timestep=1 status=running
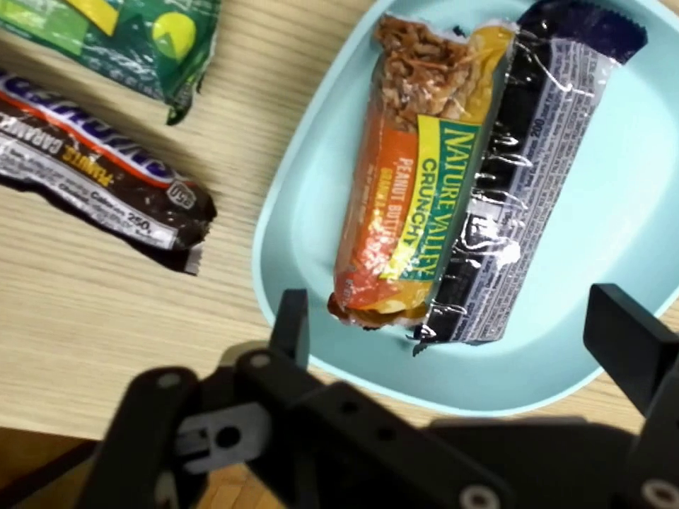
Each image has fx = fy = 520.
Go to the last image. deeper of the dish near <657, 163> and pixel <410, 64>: the dish near <657, 163>
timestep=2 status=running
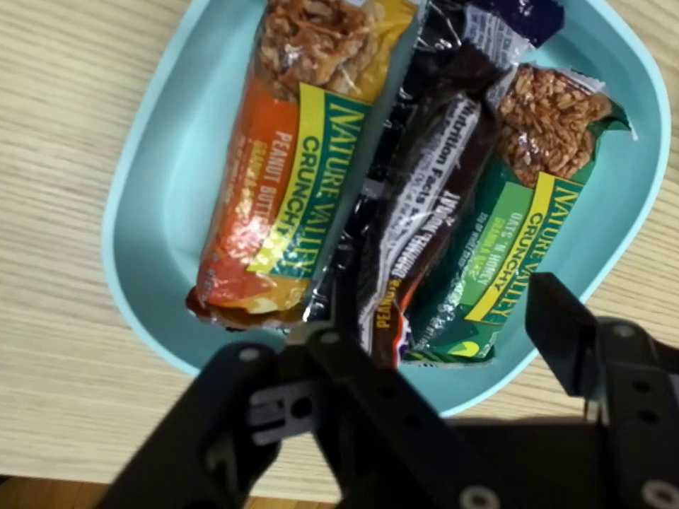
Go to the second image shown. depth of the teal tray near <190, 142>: 19 cm
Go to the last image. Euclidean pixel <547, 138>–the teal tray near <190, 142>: 13 cm
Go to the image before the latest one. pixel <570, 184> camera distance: 23 cm
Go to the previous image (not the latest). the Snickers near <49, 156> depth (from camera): 19 cm
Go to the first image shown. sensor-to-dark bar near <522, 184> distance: 20 cm
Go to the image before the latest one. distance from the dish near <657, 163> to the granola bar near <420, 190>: 12 cm
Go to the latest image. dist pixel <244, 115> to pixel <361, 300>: 7 cm
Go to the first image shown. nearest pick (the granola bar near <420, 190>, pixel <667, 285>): the granola bar near <420, 190>
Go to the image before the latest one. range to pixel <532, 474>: 8 cm
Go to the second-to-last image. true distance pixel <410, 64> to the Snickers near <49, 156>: 13 cm
